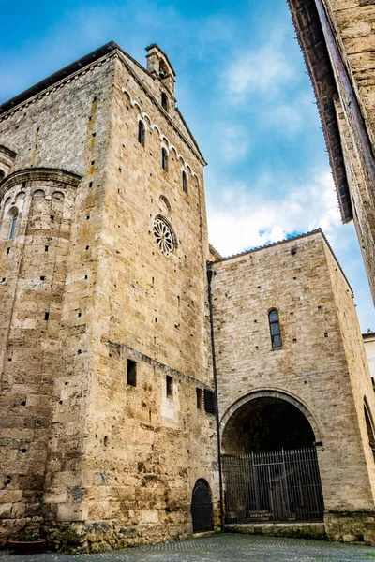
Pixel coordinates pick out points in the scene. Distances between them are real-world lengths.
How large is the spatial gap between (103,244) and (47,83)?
29.7 feet

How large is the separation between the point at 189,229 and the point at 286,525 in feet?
35.9

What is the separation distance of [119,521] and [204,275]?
1002cm

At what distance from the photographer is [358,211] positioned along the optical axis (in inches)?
379

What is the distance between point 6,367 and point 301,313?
957cm

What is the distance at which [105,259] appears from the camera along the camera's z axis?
464 inches

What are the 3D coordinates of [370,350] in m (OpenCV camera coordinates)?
(12.19, 4.65, 29.02)

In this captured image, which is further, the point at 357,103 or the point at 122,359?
the point at 122,359

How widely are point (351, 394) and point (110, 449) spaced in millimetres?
7432

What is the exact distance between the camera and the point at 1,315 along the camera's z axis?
11.1m

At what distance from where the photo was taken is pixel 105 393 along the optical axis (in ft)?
34.2

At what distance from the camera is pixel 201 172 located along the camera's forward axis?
20.6 meters

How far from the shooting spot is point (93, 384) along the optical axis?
10.1m

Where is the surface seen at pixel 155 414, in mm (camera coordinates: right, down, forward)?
(-906, 3740, 12211)

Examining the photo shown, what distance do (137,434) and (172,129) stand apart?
12788 mm

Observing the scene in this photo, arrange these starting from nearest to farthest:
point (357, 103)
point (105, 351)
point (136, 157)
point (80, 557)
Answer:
1. point (357, 103)
2. point (80, 557)
3. point (105, 351)
4. point (136, 157)

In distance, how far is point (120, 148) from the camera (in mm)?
14141

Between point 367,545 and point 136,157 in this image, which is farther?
point 136,157

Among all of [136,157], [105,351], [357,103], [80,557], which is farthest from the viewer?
[136,157]

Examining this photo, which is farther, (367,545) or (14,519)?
(367,545)

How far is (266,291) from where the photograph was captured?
637 inches

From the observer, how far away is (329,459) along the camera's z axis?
1280cm

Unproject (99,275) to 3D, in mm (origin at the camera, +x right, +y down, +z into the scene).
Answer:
(-2296, -135, 11422)
